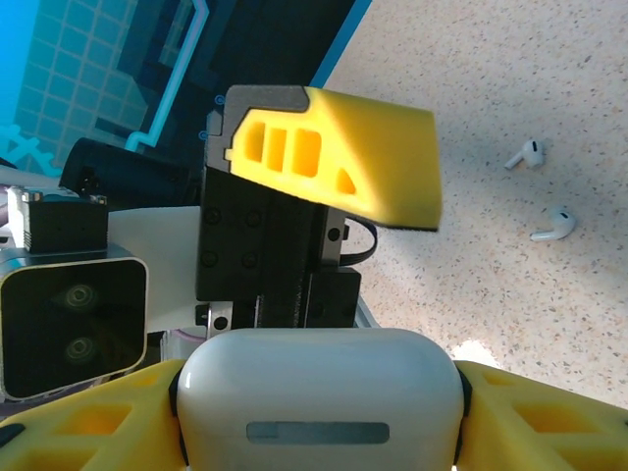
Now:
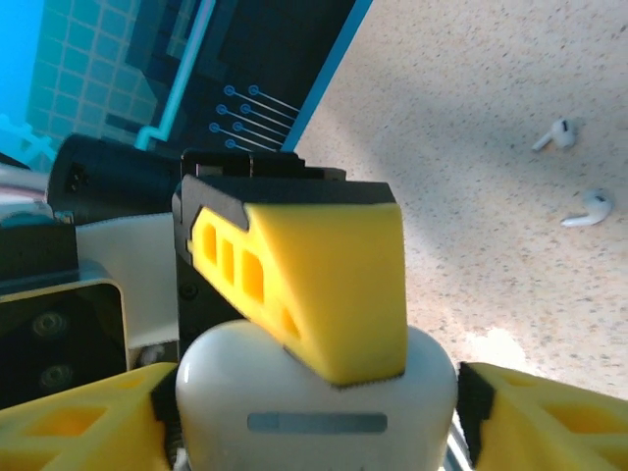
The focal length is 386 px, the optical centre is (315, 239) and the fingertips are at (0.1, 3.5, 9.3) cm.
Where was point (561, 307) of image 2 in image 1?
[528, 317]
